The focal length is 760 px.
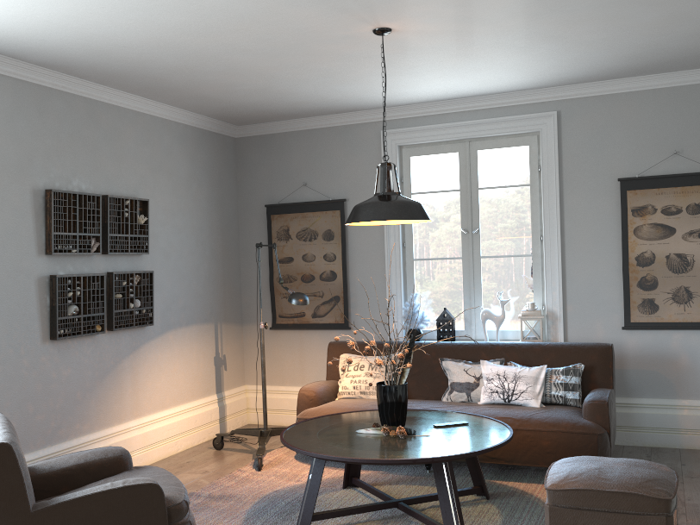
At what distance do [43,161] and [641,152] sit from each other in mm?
4233

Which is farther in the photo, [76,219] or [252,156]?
[252,156]

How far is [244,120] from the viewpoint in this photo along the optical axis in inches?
264

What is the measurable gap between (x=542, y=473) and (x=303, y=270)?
2756 mm

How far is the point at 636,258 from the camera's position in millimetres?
5768

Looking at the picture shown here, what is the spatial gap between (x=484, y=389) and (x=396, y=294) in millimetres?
1422

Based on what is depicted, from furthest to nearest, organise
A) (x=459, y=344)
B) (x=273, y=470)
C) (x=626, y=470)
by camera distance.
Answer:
(x=459, y=344)
(x=273, y=470)
(x=626, y=470)

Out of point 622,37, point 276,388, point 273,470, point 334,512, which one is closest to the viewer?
point 334,512

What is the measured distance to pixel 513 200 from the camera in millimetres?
6184

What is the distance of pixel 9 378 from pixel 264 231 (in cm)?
296

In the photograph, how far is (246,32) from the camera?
4231mm

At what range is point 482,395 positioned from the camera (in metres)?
5.33

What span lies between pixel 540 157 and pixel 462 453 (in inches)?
122

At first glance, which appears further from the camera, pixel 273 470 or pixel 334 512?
pixel 273 470

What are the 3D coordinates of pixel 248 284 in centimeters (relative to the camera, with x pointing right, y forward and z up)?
(-94, 704, -20)

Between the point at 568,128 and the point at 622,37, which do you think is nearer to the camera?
the point at 622,37

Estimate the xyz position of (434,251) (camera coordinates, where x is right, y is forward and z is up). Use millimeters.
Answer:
(709, 6429, 92)

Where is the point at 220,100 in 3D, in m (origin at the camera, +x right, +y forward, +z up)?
(-1.00, 5.89, 1.25)

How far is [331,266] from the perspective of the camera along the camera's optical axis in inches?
263

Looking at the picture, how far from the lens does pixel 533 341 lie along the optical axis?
5.92 m

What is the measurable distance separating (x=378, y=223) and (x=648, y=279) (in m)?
2.38

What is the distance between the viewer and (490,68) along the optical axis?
5.29 meters

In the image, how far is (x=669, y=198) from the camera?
568 cm
